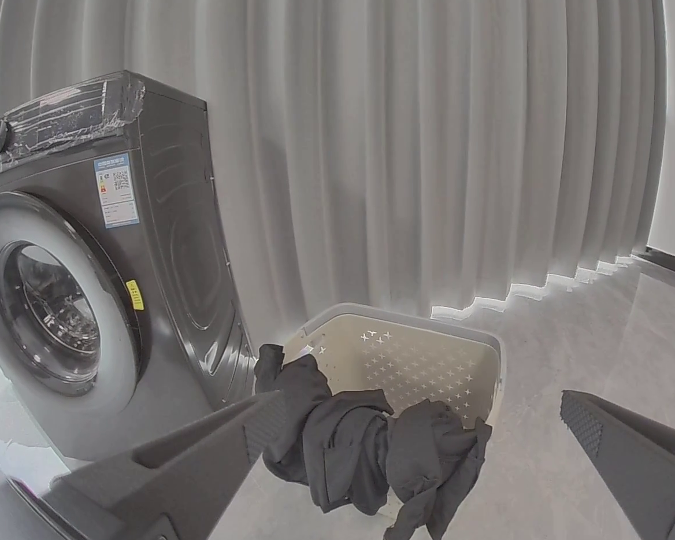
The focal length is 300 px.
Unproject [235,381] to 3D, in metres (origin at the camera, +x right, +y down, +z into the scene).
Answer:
(-0.279, 0.293, 0.797)

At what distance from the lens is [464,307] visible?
1163mm

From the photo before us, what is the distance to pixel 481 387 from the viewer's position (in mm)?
524

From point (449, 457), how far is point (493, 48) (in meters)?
1.173

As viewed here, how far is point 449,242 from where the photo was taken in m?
1.063

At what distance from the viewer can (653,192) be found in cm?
110.0

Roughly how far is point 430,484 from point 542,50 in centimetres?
138.4

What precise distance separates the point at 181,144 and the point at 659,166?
7.422 ft

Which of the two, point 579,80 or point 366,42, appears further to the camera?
point 579,80

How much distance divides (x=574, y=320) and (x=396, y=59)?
3.920ft

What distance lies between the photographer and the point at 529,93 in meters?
0.865

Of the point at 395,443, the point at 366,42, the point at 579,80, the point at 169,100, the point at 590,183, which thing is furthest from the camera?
the point at 590,183

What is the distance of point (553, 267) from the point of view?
1.197m

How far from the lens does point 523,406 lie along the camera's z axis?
688 mm

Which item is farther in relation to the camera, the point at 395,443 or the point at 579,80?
the point at 579,80

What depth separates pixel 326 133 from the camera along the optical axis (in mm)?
899

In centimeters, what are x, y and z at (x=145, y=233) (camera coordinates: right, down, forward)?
(-32.0, -5.3, 47.5)
